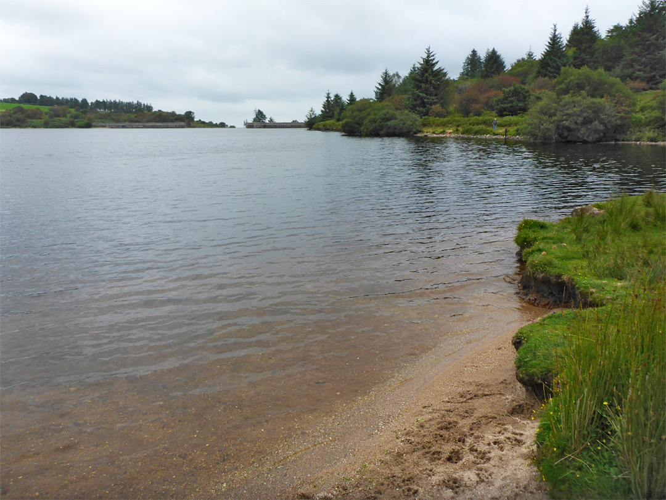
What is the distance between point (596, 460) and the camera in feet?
12.1

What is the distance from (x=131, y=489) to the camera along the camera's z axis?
16.4 ft

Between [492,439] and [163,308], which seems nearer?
[492,439]

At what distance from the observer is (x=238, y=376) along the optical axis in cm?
716

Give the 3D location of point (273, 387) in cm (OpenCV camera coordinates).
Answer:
(-98, 225, 684)

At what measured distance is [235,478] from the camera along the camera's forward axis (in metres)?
5.07

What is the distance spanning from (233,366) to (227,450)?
2.05 m

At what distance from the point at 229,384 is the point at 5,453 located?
3.05 meters

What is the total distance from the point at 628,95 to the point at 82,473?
78339mm

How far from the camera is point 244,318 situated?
9.31 meters

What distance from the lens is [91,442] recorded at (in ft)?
19.0

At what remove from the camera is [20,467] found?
5.39 meters

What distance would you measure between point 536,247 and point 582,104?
5686 centimetres

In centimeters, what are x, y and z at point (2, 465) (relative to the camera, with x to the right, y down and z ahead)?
(-432, 281, 545)

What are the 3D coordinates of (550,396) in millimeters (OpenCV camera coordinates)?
(2797, 1879, 5348)

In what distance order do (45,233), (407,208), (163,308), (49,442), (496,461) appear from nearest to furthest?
(496,461)
(49,442)
(163,308)
(45,233)
(407,208)

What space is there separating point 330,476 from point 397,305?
5432 millimetres

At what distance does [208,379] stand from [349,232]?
10.2m

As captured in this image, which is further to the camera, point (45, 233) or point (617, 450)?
point (45, 233)

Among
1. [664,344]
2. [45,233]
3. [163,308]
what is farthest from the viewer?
[45,233]

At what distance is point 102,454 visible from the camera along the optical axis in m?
5.55

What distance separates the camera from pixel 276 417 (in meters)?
6.14

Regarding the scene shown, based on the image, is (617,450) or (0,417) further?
(0,417)
